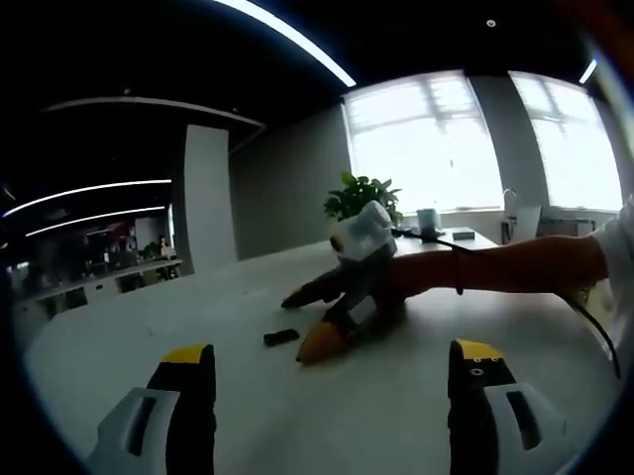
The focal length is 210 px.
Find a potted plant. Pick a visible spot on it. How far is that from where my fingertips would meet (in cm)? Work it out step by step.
Where the fingertips would meet: at (321, 329), depth: about 12.4 cm
Potted plant: at (362, 190), depth: about 94.1 cm
Forward = object depth - fingertip depth = 94.1 - 12.4 = 81.7 cm
Right of the fingertips: about 17.0 cm
Down from the fingertips: about -32.0 cm
Total distance = sqrt(forward^2 + right^2 + down^2) = sqrt(81.7^2 + 17.0^2 + (-32.0)^2) = 89.4 cm
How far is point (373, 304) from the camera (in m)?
0.330
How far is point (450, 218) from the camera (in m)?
1.906
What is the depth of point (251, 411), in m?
0.125
